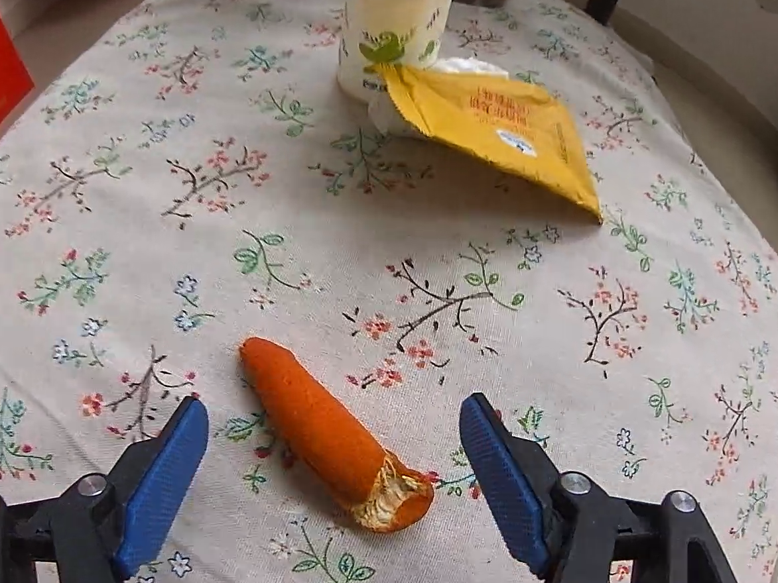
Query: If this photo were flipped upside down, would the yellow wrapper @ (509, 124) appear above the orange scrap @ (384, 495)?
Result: no
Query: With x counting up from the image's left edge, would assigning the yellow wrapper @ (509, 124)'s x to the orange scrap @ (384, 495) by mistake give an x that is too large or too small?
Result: too large
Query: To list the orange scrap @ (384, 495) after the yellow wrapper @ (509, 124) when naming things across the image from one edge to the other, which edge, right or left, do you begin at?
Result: right
